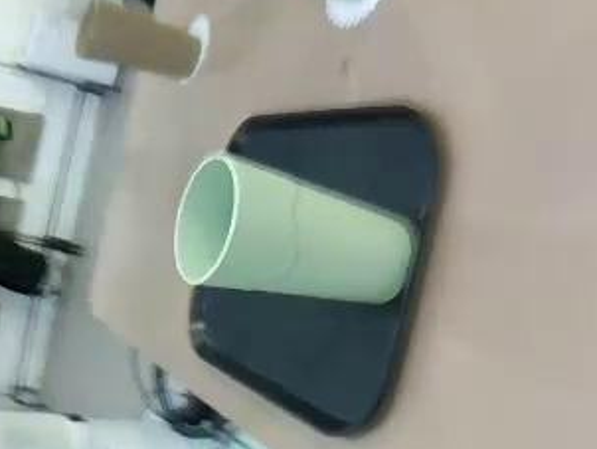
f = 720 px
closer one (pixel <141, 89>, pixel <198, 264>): pixel <198, 264>
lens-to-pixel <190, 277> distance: 46.9 cm
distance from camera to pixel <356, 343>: 56.2 cm
